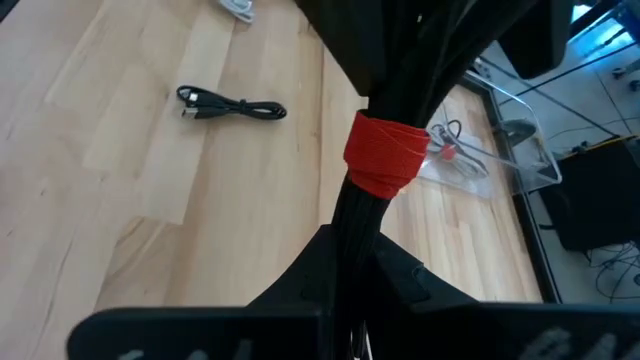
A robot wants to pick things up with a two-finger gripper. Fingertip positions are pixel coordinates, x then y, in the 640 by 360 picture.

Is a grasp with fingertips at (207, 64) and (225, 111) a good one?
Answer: No

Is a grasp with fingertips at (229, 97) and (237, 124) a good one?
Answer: Yes

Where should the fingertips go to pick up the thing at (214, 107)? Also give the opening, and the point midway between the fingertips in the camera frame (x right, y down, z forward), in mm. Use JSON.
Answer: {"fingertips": [[223, 88], [235, 134]], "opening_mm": 63, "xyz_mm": [-101, -82, 369]}

